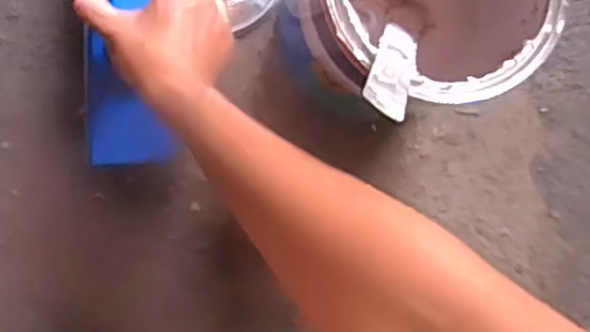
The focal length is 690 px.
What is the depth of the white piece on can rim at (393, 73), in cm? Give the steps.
Edges: (406, 32), (380, 113)
Physical size ≈ 5.4 cm
Apparent size = √((406 - 380)² + (113 - 32)²) = 85 px
Depth = focal length · physical size / apparent size = 690 · 5.4 / 85 = 43.8 cm
